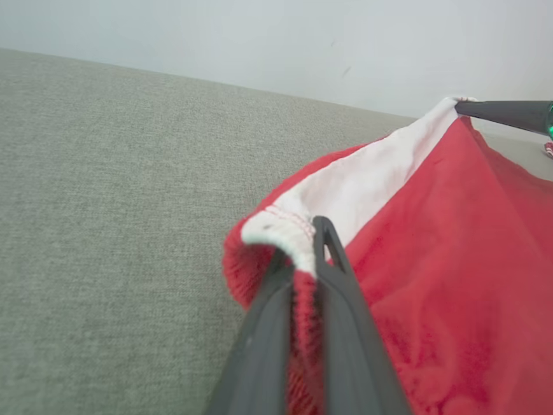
[request] depth of the surface at (336, 287)
Give it in millimetres.
[reply] 73 millimeters
[request] From where this photo was taken, how far away is the surface at (204, 21) in millimetres?
[reply] 423 millimeters
[request] So is the surface at (0, 339) further from the camera than 200 millimeters, would you say? Answer yes or no.
[reply] no
[request] Camera-to-surface at (20, 70) range in millimetres?
[reply] 251 millimeters
[request] What distance is the surface at (178, 298) from the camera at in millimetres?
[reply] 135 millimeters
[request] camera to the surface at (449, 123) distance pls
Give it in millimetres.
[reply] 268 millimeters
[request] Is the gap between the camera and the surface at (140, 368) smaller than 270 millimeters? Answer yes or no.
[reply] yes
